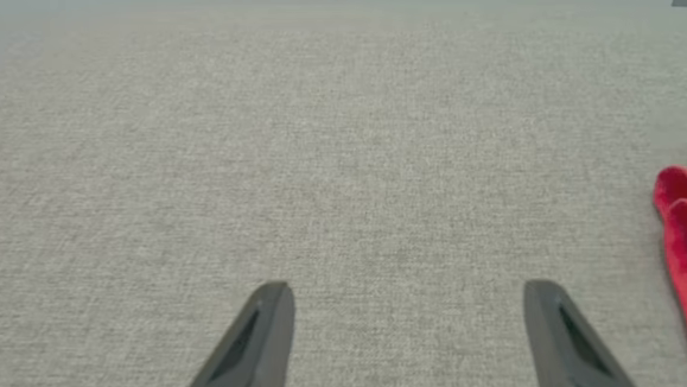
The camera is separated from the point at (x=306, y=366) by 15.6 centimetres.
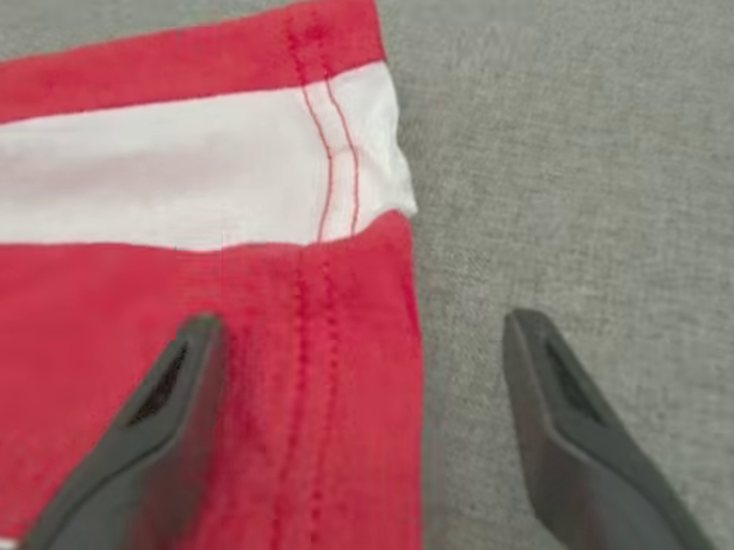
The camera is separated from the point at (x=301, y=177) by 12.8 centimetres.
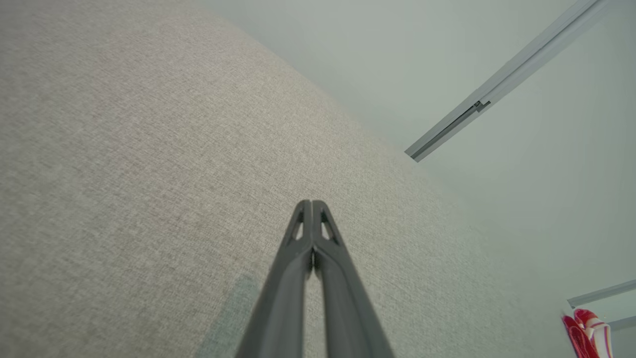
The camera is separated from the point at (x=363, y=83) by 62.2 centimetres.
